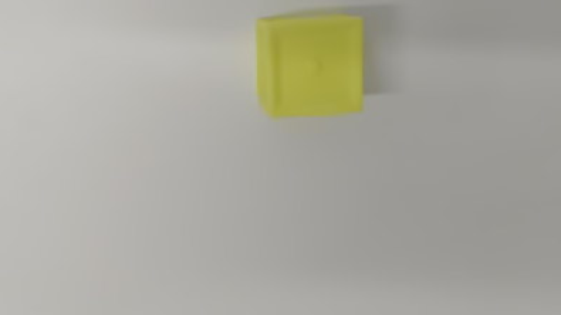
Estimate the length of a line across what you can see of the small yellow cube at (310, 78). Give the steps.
True size ~ 5.5 cm
Endpoints: (310, 17), (310, 115)
Size in the image = 115 - 17 = 98 px
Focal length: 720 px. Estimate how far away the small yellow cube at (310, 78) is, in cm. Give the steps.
Depth = focal length * true size / size in the image = 720 * 5.5 / 98 = 40.4 cm
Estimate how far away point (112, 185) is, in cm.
47.1
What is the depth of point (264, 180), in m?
0.473
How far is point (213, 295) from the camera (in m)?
0.491
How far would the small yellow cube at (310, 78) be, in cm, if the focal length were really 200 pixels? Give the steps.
Depth = focal length * true size / size in the image = 200 * 5.5 / 98 = 11.2 cm
